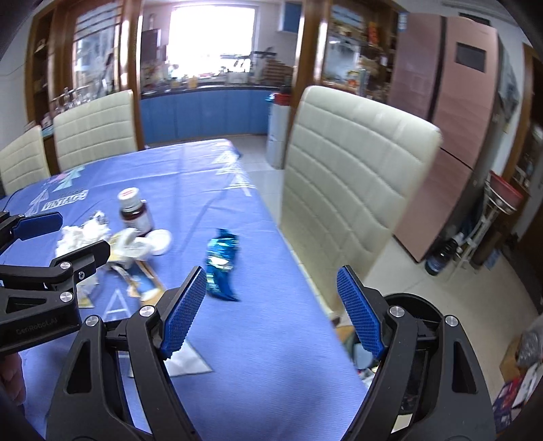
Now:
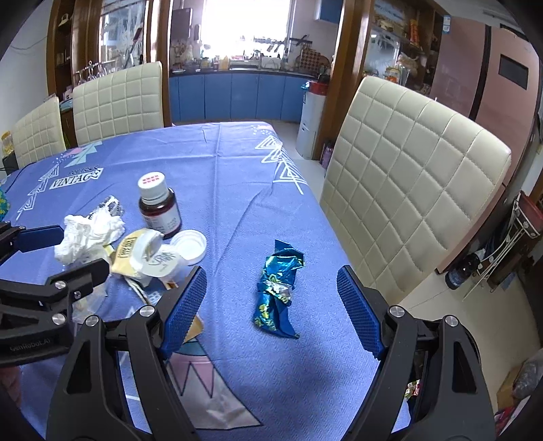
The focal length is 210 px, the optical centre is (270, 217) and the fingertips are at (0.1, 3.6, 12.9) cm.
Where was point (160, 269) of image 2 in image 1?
[135, 252]
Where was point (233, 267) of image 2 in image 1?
[192, 253]
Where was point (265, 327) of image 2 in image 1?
[212, 290]
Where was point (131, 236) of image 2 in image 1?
[116, 236]
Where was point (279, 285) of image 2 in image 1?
[220, 259]
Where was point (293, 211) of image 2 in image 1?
[240, 210]
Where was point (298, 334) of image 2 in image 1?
[239, 297]
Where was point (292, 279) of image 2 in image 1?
[232, 255]
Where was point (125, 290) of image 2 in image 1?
[113, 277]
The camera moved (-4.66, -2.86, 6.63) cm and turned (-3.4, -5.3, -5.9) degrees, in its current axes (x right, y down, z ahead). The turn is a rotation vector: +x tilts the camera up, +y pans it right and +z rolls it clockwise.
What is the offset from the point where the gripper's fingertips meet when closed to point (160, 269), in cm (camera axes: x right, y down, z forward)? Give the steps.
Same point in image 1: (135, 252)
Lens distortion: large, but it mostly cancels out here
Corrected for the turn = (135, 252) rotated by (3.4, 5.3, 5.9) degrees = (160, 226)
Disparity in y = 226 − 269 = -43 px
Pixels from centre = 226 − 217 = 9 px
Depth = (focal length × move down − pixels from centre × move ahead) / disparity = (210 × (-2.86) − 9 × 6.63) / (-43) = (-600.6 − 59.67) / (-43) = -660.27 / (-43) = 15.4 cm
Right of the camera ≈ -9.3 cm
Down from the camera ≈ 4.3 cm
Offset = (right, down, depth) − fingertips = (-9.3, 4.3, 15.4) − (0.1, 3.6, 12.9) = (-9.4, 0.7, 2.5) cm
Between the fingers? no
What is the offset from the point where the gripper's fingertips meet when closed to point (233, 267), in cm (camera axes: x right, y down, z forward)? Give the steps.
Same point in image 1: (192, 253)
Lens distortion: small
Corrected for the turn = (192, 253) rotated by (3.4, 5.3, 5.9) degrees = (211, 233)
Disparity in y = 233 − 267 = -34 px
Pixels from centre = 233 − 217 = 16 px
Depth = (focal length × move down − pixels from centre × move ahead) / disparity = (210 × (-2.86) − 16 × 6.63) / (-34) = (-600.6 − 106.08) / (-34) = -706.68 / (-34) = 20.8 cm
Right of the camera = (x − centre x) × depth / focal length = (233 − 270) × 20.8 / 210 = -3.7 cm
Down from the camera = (y − centre y) × depth / focal length = (267 − 217) × 20.8 / 210 = 5.0 cm
Offset = (right, down, depth) − fingertips = (-3.7, 5.0, 20.8) − (0.1, 3.6, 12.9) = (-3.8, 1.4, 7.9) cm
Between the fingers? no
